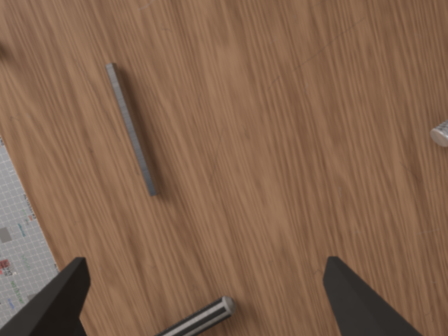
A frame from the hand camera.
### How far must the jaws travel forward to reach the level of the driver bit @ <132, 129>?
7.2 centimeters

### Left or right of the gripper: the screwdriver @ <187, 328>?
left

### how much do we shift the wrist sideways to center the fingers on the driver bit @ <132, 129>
left by 4.3 centimeters

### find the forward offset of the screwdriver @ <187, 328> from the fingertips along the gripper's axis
3.1 centimeters

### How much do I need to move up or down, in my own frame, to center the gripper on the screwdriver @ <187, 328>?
down by 8.0 centimeters

